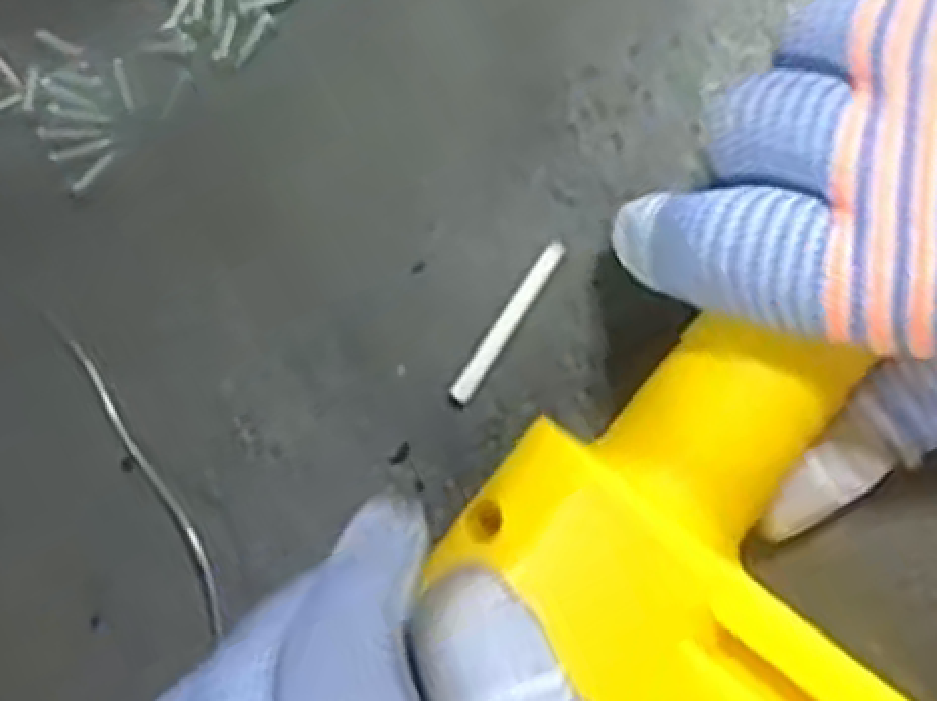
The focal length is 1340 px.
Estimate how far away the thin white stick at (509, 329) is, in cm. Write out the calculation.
Edges: (561, 241), (453, 405)
True size ≈ 4.3 cm
Size in pixels = √((561 - 453)² + (405 - 241)²) = 196 px
Distance from the camera = focal length × true size / size in pixels = 1340 × 4.3 / 196 = 29.4 cm
